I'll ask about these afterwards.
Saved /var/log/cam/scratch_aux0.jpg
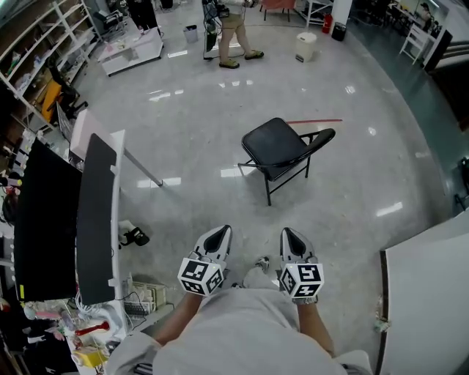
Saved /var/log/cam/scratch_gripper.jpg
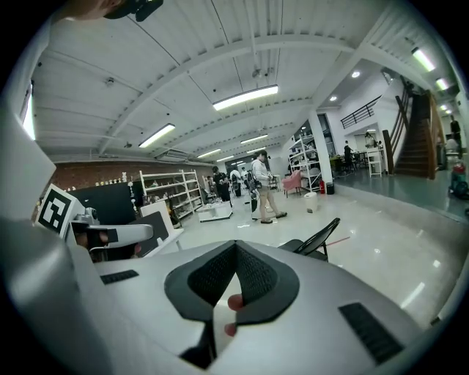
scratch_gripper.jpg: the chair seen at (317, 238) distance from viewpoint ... 43cm
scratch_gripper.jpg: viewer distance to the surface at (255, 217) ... 271cm
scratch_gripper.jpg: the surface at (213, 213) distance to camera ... 324cm
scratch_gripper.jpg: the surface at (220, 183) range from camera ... 343cm
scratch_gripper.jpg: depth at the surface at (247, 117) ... 278cm
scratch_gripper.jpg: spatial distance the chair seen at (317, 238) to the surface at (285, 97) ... 320cm
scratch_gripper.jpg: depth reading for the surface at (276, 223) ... 213cm
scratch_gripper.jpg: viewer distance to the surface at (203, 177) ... 463cm
